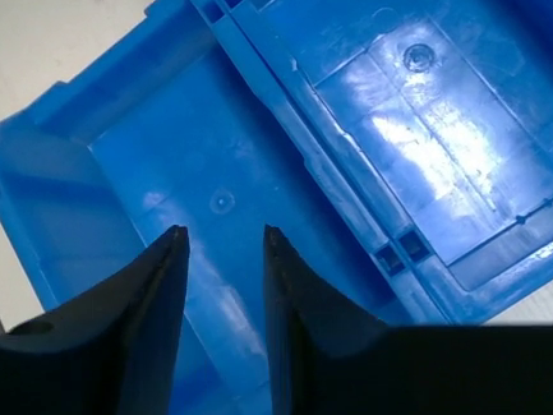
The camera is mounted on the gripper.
1. farther from camera: the surface at 519,184 or the surface at 302,335?
The surface at 519,184.
2. Judging from the image, how far is the surface at 164,218 from the surface at 37,18?
20 cm.
3. The surface at 272,261 further away than the surface at 93,254?
No.
4. Which is further off, the surface at 164,218 or the surface at 81,327?
The surface at 164,218.
